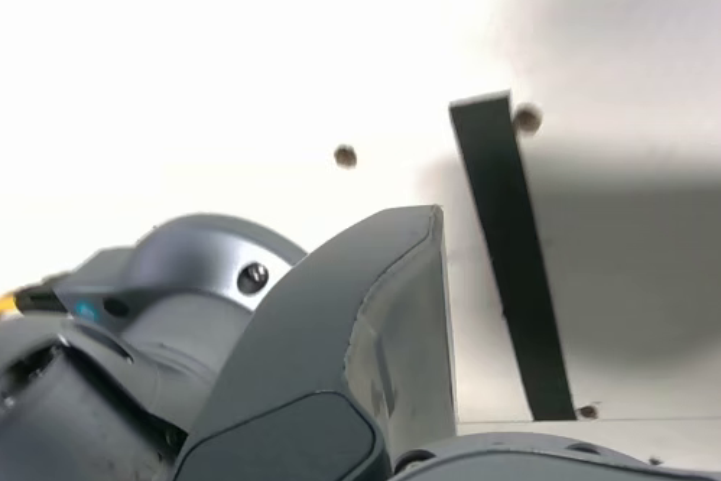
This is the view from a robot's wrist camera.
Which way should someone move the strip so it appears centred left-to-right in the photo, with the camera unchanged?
Left

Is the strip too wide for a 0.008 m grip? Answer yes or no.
Yes

